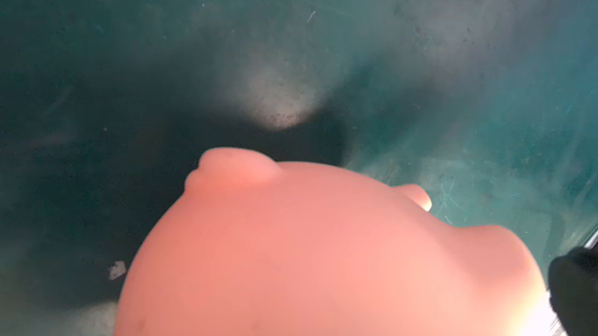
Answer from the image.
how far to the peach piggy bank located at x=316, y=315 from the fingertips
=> The gap is 0.028 m.
